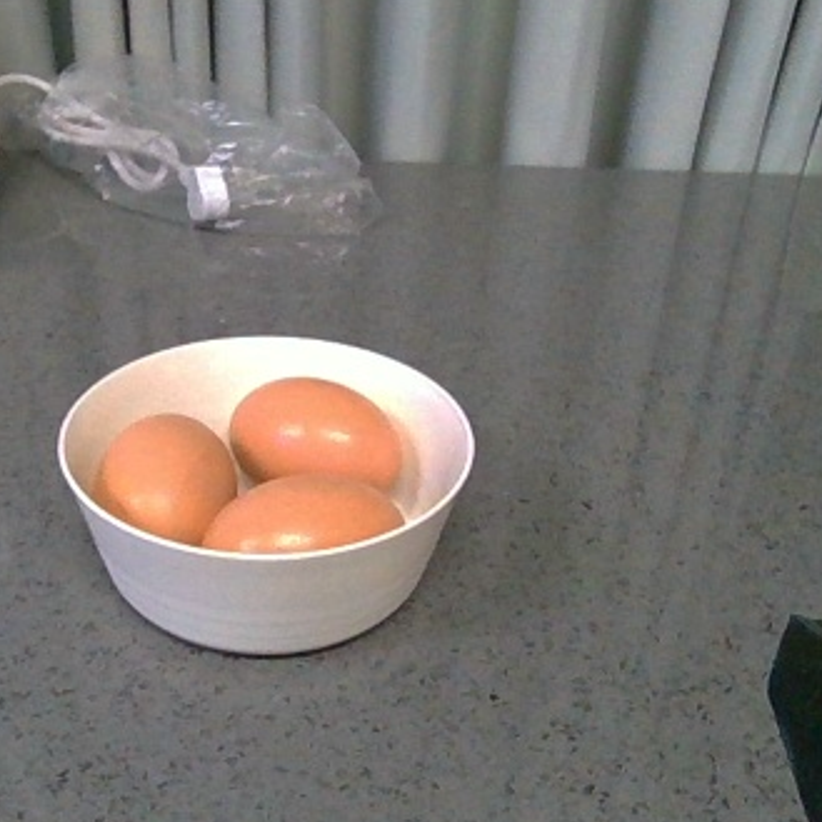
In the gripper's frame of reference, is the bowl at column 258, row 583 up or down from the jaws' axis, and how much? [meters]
Down by 0.087m.

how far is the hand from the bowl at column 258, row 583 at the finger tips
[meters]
0.145m.

